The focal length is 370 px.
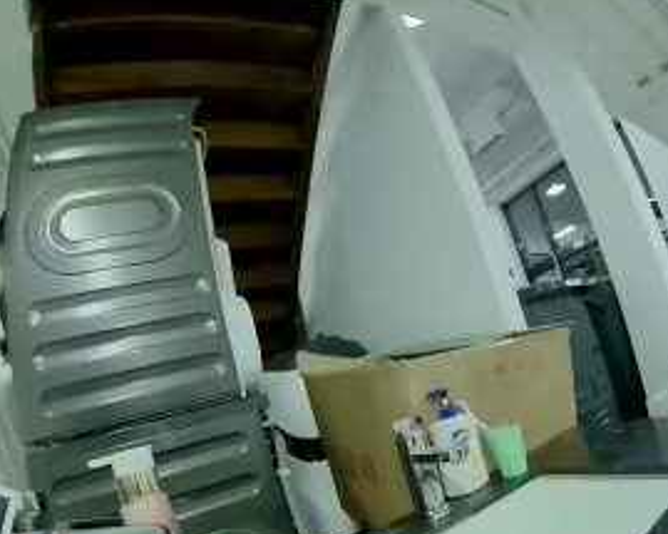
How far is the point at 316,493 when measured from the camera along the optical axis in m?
1.163

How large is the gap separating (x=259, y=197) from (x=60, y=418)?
1.562 m

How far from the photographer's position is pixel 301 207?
2175 mm

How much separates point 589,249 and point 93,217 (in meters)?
5.899

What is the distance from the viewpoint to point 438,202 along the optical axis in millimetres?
1365

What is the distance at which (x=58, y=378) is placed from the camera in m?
0.672

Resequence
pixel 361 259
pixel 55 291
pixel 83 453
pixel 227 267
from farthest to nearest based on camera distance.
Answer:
pixel 361 259
pixel 227 267
pixel 55 291
pixel 83 453

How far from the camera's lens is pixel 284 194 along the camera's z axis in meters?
2.119

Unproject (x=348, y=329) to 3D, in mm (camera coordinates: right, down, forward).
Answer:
(78, 336, 2037)

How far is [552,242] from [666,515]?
20.021 ft

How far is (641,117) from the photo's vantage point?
280.8cm

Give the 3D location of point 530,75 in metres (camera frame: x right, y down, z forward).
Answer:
(1.029, -1.121, 1.906)

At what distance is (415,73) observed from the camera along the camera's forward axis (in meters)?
1.463

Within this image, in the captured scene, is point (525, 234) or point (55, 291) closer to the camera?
point (55, 291)

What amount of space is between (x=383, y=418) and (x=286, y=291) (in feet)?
6.150

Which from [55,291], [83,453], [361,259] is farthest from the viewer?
[361,259]

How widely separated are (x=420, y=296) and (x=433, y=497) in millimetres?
997

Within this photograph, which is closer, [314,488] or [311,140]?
[314,488]

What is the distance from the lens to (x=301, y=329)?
261.6 cm

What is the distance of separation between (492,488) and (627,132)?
6.889 metres

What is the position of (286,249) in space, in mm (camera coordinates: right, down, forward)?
(-285, -108, 2332)

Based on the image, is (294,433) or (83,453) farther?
(294,433)

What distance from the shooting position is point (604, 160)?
5.042 feet
